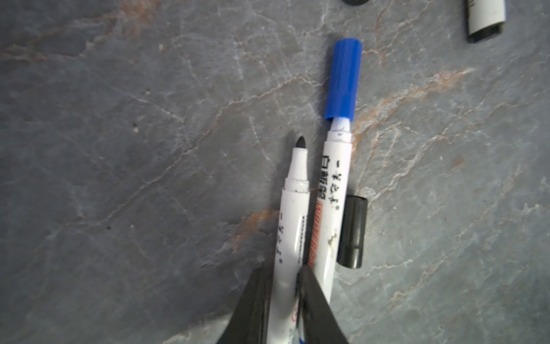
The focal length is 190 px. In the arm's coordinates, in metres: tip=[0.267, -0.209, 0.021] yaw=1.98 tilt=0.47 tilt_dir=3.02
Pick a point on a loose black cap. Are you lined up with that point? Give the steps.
Loose black cap: at (352, 230)
Where the gripper would land: (277, 281)
Error right in the picture ≈ 0.039 m
Error up in the picture ≈ 0.020 m
Picture right, in the arm's axes = (cos(yaw), sin(yaw)) = (cos(1.98), sin(1.98)) = (-0.398, 0.917)
Picture up, in the arm's axes = (-sin(yaw), cos(yaw)) = (-0.917, -0.398)
Move = error right · picture right + error up · picture up = 0.039 · (-0.398, 0.917) + 0.020 · (-0.917, -0.398) = (-0.034, 0.028) m
Target = tip + move = (0.267, -0.209) + (-0.034, 0.028) = (0.233, -0.181) m
Length of the move = √((-0.034)² + 0.028²) = 0.044 m
Lined up (within 0.02 m)? 0.044 ≥ 0.02, so no
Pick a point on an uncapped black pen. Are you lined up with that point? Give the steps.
Uncapped black pen: at (293, 226)
Where the gripper would land: (277, 281)
Error right in the picture ≈ 0.007 m
Error up in the picture ≈ 0.025 m
Picture right, in the arm's axes = (cos(yaw), sin(yaw)) = (cos(1.98), sin(1.98)) = (-0.398, 0.917)
Picture up, in the arm's axes = (-sin(yaw), cos(yaw)) = (-0.917, -0.398)
Move = error right · picture right + error up · picture up = 0.007 · (-0.398, 0.917) + 0.025 · (-0.917, -0.398) = (-0.026, -0.004) m
Target = tip + move = (0.267, -0.209) + (-0.026, -0.004) = (0.241, -0.213) m
Length of the move = √((-0.026)² + (-0.004)²) = 0.026 m
Lined up (within 0.02 m)? 0.026 ≥ 0.02, so no
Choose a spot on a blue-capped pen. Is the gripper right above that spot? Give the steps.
Blue-capped pen: at (331, 190)
Where the gripper would land: (277, 281)
Error right in the picture ≈ 0.026 m
Error up in the picture ≈ 0.041 m
Picture right, in the arm's axes = (cos(yaw), sin(yaw)) = (cos(1.98), sin(1.98)) = (-0.398, 0.917)
Picture up, in the arm's axes = (-sin(yaw), cos(yaw)) = (-0.917, -0.398)
Move = error right · picture right + error up · picture up = 0.026 · (-0.398, 0.917) + 0.041 · (-0.917, -0.398) = (-0.048, 0.008) m
Target = tip + move = (0.267, -0.209) + (-0.048, 0.008) = (0.219, -0.201) m
Length of the move = √((-0.048)² + 0.008²) = 0.049 m
Lined up (within 0.02 m)? 0.049 ≥ 0.02, so no
